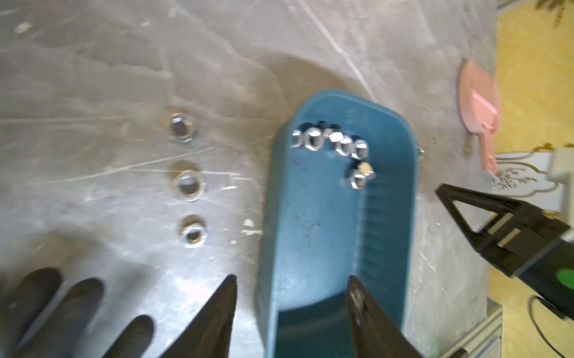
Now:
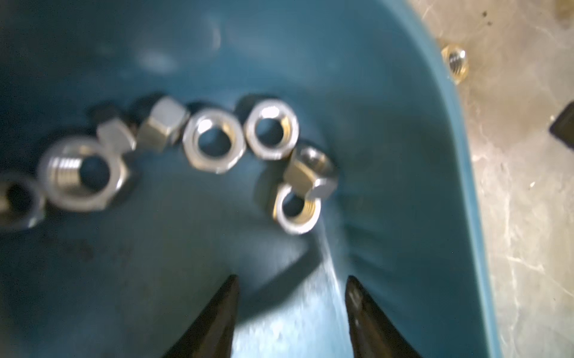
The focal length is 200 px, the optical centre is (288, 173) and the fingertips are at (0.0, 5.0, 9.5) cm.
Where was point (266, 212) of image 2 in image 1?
[346, 177]
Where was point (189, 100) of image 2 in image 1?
[343, 130]
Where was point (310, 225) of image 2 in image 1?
[359, 187]
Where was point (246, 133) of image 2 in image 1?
[353, 147]
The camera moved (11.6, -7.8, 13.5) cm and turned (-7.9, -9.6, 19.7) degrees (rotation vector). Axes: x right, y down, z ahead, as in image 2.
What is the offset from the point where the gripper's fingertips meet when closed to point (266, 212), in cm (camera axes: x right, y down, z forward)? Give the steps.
Same point in image 1: (346, 177)
Lens distortion: small
Without the rotation = (346, 177) rotated by (7.9, 9.6, -19.7) degrees = (378, 122)
Shift in x = 378 - 266 = 112 px
Pixels from centre = 378 - 288 = 90 px
Depth = (focal length * move right - pixels from centre * move ahead) / shift = (200 * 11.6 - 90 * 13.5) / 112 = (2320 - 1215) / 112 = 1105 / 112 = 9.9 cm
Right of the camera = (x - centre x) * depth / focal length = (266 - 288) * 9.9 / 200 = -1.1 cm
Down from the camera = (y - centre y) * depth / focal length = (212 - 173) * 9.9 / 200 = 1.9 cm
From the fingertips = (right, down, depth) - fingertips = (-1.1, 1.9, 9.9) - (0.0, 5.0, 9.5) = (-1.1, -3.1, 0.4) cm
If I closed now, would that point be between the fingertips? no
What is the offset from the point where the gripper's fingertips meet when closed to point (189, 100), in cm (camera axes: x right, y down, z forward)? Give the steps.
Same point in image 1: (343, 130)
Lens distortion: small
Without the rotation = (343, 130) rotated by (7.9, 9.6, -19.7) degrees = (359, 73)
Shift in x = 359 - 189 = 170 px
Pixels from centre = 359 - 288 = 71 px
Depth = (focal length * move right - pixels from centre * move ahead) / shift = (200 * 11.6 - 71 * 13.5) / 170 = (2320 - 958.5) / 170 = 1361.5 / 170 = 8.0 cm
Right of the camera = (x - centre x) * depth / focal length = (189 - 288) * 8.0 / 200 = -4.0 cm
Down from the camera = (y - centre y) * depth / focal length = (100 - 173) * 8.0 / 200 = -2.9 cm
From the fingertips = (right, down, depth) - fingertips = (-4.0, -2.9, 8.0) - (0.0, 5.0, 9.5) = (-4.0, -7.9, -1.5) cm
If I closed now, would that point be between the fingertips? no
